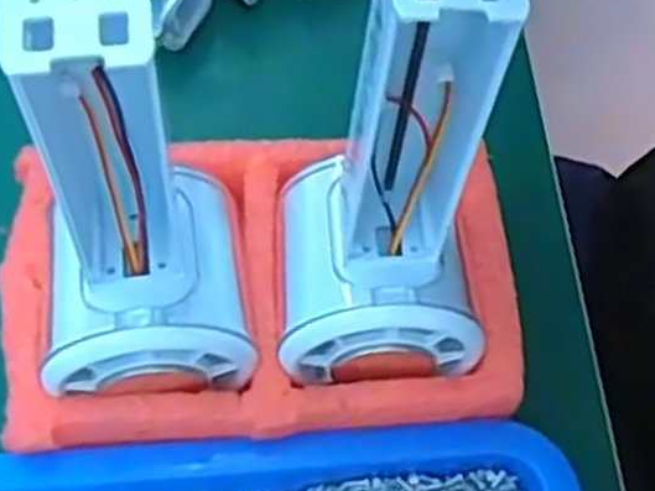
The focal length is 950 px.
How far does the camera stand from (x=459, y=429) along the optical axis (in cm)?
27.5

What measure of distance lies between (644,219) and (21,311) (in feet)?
0.931

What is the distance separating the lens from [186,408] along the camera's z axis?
25.8cm

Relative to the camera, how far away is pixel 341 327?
0.247m

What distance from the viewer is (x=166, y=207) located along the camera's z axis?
251 mm

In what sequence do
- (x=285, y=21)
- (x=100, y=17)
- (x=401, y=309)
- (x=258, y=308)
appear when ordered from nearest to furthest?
(x=100, y=17), (x=401, y=309), (x=258, y=308), (x=285, y=21)

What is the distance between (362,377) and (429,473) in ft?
0.120

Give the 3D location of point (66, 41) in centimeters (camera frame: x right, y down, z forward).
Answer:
(-4.4, -3.5, 16.1)

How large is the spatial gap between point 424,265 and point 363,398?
4.1cm

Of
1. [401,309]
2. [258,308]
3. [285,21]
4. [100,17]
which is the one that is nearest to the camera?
[100,17]

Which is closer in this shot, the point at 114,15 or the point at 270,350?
the point at 114,15

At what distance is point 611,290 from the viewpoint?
1.368 ft

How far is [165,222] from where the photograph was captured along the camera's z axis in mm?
249

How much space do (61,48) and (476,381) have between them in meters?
0.153

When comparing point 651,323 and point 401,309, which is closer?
point 401,309

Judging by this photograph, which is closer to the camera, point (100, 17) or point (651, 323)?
point (100, 17)

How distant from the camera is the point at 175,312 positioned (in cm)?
24.2

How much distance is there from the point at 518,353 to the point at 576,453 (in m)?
0.037

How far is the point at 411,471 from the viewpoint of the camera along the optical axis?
27.6 centimetres

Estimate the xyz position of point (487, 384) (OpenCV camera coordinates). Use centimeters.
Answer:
(4.4, 3.8, 26.6)

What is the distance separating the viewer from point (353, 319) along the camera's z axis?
9.69 inches

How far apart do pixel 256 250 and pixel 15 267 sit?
0.069m

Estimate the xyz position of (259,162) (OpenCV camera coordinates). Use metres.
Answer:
(-0.021, -0.026, 0.295)
